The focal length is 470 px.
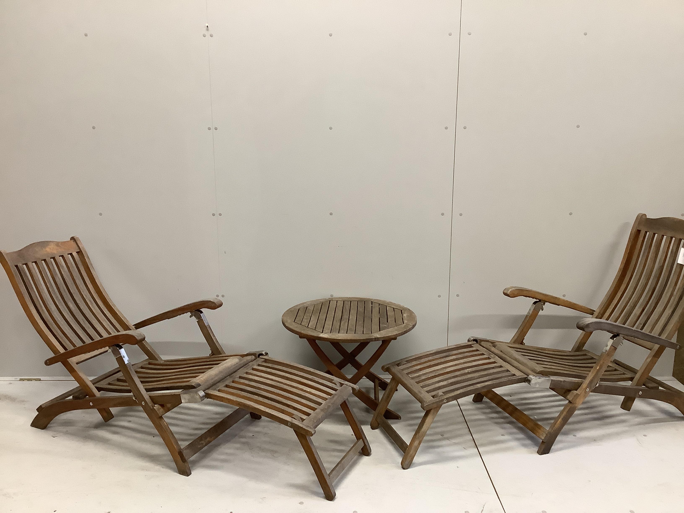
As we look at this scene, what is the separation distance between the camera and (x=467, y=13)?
292cm

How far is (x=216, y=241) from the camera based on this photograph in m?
3.20

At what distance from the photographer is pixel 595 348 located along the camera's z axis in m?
3.29

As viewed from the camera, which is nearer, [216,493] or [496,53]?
[216,493]

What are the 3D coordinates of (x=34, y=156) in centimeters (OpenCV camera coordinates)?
(-206, -67, 314)

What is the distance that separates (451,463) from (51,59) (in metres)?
3.43

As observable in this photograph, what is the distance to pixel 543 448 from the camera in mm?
2426

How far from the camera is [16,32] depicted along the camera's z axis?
301 centimetres

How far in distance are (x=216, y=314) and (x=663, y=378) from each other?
314 cm

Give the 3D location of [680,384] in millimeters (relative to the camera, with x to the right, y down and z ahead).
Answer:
(2304, 872, 3199)

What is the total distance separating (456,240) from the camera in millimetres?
3172

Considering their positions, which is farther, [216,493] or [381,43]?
[381,43]

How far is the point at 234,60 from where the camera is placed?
3.00 meters

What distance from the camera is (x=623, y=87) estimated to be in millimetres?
3014

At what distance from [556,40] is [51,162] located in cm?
339

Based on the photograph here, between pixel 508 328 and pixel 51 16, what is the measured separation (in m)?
3.64

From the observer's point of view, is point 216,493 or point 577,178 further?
point 577,178

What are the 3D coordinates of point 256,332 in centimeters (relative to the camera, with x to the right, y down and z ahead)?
(-60, 53, 328)

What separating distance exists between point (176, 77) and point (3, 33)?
114 cm

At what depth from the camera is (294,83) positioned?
3016mm

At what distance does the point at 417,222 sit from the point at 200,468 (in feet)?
6.39
